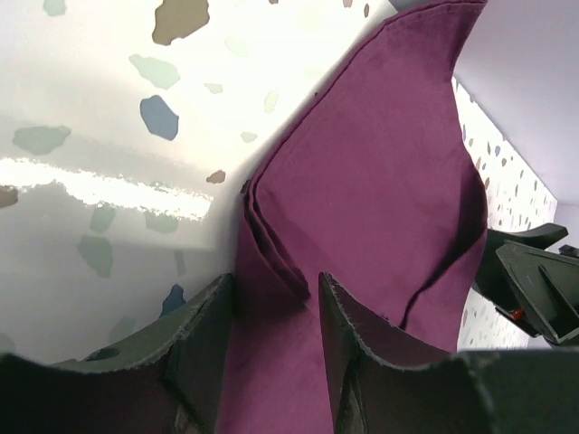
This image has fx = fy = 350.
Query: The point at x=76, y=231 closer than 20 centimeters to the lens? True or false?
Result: True.
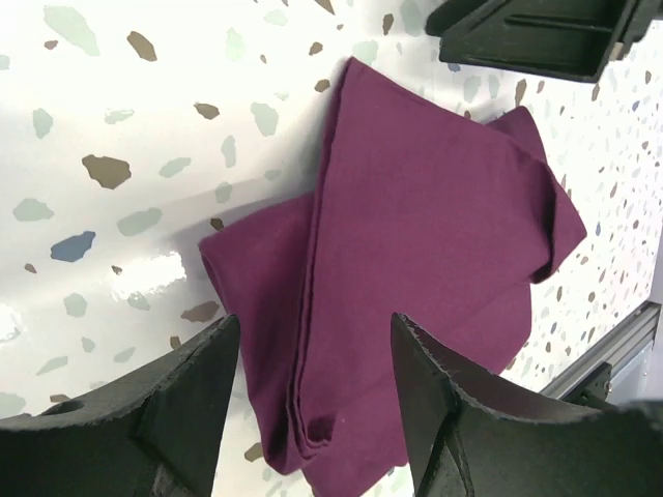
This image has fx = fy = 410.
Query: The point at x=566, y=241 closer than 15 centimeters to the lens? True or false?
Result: False.
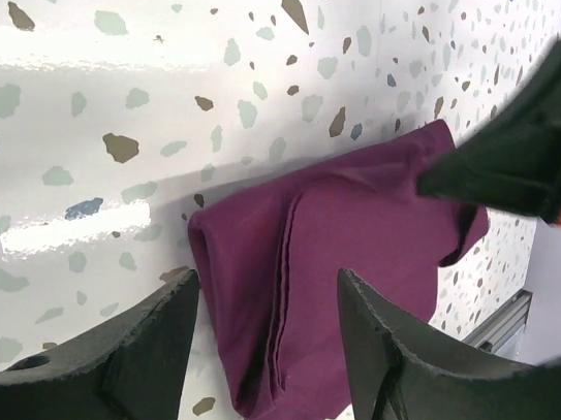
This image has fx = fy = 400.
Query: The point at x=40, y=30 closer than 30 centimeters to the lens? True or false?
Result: True.
